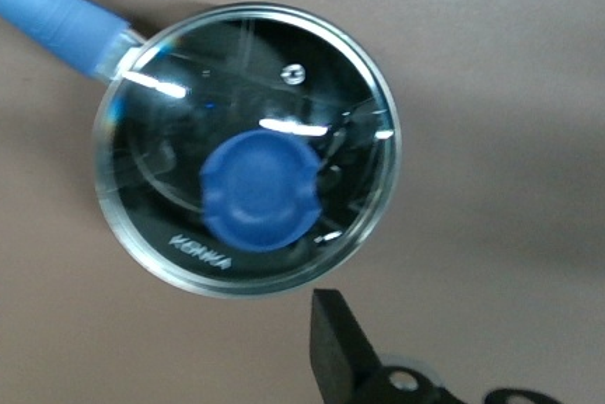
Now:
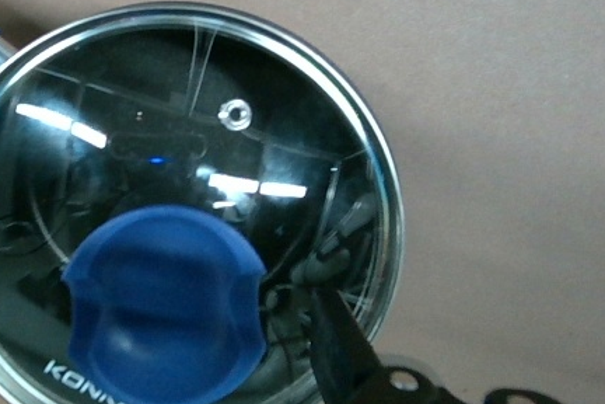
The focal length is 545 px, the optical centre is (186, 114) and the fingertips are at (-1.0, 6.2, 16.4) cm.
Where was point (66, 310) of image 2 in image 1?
[185, 204]
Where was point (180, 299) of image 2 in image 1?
[268, 184]
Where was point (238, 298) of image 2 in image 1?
[305, 180]
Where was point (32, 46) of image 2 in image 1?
[161, 35]
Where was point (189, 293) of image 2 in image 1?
[277, 180]
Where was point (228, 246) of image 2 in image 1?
[300, 150]
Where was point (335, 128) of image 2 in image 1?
[354, 82]
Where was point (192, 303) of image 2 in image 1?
[278, 185]
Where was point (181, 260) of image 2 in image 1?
[271, 160]
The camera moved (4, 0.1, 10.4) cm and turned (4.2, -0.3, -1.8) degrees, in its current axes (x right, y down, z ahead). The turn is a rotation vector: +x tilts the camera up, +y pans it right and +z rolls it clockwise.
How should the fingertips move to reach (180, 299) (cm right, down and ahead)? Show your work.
Match in image 1: (268, 184)
Lens distortion: small
Without the rotation = (268, 184) rotated by (-4.2, 0.3, 1.8) degrees = (269, 228)
Disparity in x = 269 - 180 = 89 px
Pixels from centre = 269 - 186 = 83 px
Depth = (focal length * move right - pixels from centre * move ahead) / disparity = (545 * 4 - 83 * 10.4) / 89 = (2180 - 863.2) / 89 = 1316.8 / 89 = 14.8 cm
Right of the camera = (x - centre x) * depth / focal length = (180 - 186) * 14.8 / 545 = -0.2 cm
Down from the camera = (y - centre y) * depth / focal length = (299 - 114) * 14.8 / 545 = 5.0 cm
From the fingertips = (right, down, depth) - fingertips = (-0.2, 5.0, 14.8) - (-1.0, 6.2, 16.4) = (0.8, -1.2, -1.6) cm
Between the fingers? maybe
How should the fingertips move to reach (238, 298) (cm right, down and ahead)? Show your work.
Match in image 1: (305, 180)
Lens distortion: small
Without the rotation = (305, 180) rotated by (-4.2, 0.3, 1.8) degrees = (307, 225)
Disparity in y = 225 - 298 = -73 px
Pixels from centre = 225 - 114 = 111 px
Depth = (focal length * move down - pixels from centre * move ahead) / disparity = (545 * 0.1 - 111 * 10.4) / (-73) = (54.5 - 1154.4) / (-73) = -1099.9 / (-73) = 15.1 cm
Right of the camera = (x - centre x) * depth / focal length = (238 - 186) * 15.1 / 545 = 1.4 cm
Down from the camera = (y - centre y) * depth / focal length = (298 - 114) * 15.1 / 545 = 5.1 cm
From the fingertips = (right, down, depth) - fingertips = (1.4, 5.1, 15.1) - (-1.0, 6.2, 16.4) = (2.4, -1.1, -1.3) cm
Between the fingers? maybe
